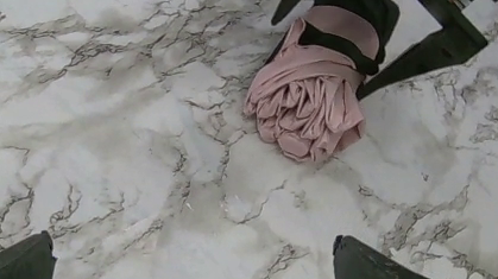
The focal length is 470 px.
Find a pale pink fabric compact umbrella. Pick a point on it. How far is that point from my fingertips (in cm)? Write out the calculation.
Where the fingertips would meet: pixel (192, 247), depth ≈ 14.9 cm
Pale pink fabric compact umbrella: pixel (302, 102), depth ≈ 32.4 cm
Forward = object depth - fingertip depth = 32.4 - 14.9 = 17.5 cm
Right of the fingertips ≈ 6.9 cm
Down from the fingertips ≈ -7.8 cm
Straight-line distance = sqrt(forward^2 + right^2 + down^2) = sqrt(17.5^2 + 6.9^2 + (-7.8)^2) = 20.4 cm
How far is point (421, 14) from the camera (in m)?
0.483
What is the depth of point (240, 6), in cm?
39.9
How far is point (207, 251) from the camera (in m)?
0.307
